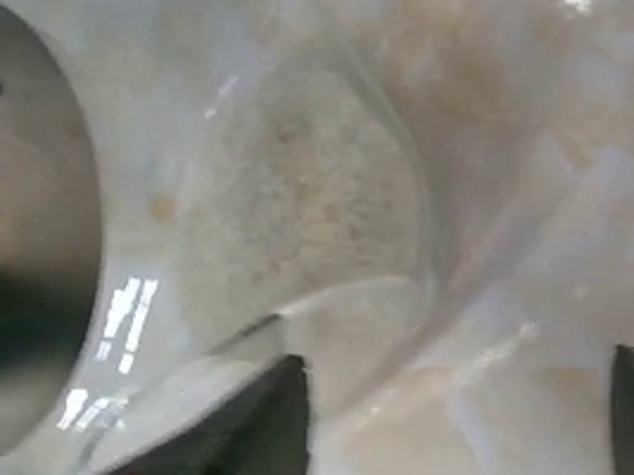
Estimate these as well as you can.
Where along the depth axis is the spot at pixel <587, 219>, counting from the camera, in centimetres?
approximately 18 cm
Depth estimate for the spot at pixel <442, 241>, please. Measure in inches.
approximately 8 in
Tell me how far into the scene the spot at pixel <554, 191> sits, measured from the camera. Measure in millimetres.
approximately 182 mm
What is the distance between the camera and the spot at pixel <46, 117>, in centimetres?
approximately 13 cm
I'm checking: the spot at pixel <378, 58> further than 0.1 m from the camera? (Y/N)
Y
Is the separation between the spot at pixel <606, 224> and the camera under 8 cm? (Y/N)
N
